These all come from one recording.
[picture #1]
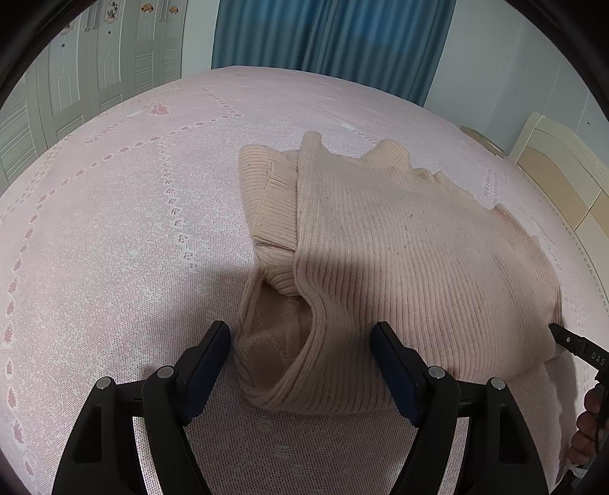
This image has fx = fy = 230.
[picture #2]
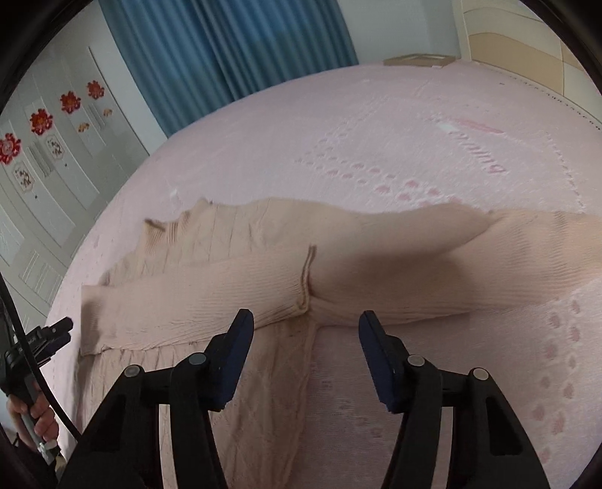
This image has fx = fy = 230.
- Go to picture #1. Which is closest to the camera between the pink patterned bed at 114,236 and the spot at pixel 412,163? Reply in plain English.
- the pink patterned bed at 114,236
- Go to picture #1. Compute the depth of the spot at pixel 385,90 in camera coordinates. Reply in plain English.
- The depth is 148.7 cm.
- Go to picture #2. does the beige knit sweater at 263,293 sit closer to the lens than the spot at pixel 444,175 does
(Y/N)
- Y.
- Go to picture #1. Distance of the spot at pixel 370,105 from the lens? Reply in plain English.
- Roughly 59.1 cm.
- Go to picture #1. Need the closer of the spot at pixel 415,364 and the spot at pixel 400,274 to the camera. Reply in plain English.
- The spot at pixel 415,364 is nearer the lens.
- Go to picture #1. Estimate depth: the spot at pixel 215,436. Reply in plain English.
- I'd estimate 8.1 cm.
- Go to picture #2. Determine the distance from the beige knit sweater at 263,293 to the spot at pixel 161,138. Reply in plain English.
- Roughly 251.9 cm.
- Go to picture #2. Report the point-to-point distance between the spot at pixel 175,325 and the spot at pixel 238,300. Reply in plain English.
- Straight line: 7.3 cm.
